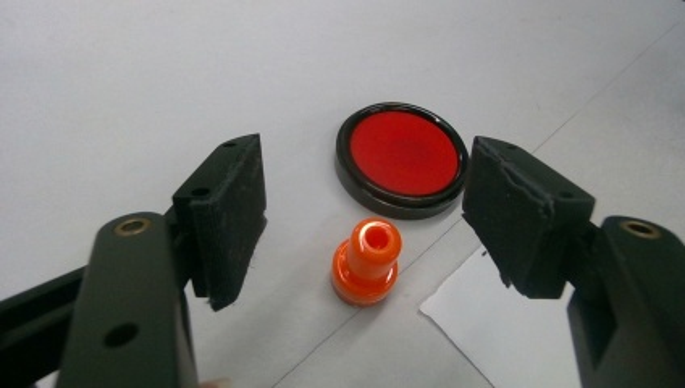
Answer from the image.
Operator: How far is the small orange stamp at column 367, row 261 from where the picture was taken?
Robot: ~11.9 cm
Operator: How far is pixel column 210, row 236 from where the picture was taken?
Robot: ~7.7 cm
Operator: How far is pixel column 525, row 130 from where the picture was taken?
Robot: ~21.6 cm
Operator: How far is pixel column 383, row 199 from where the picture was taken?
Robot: ~15.9 cm
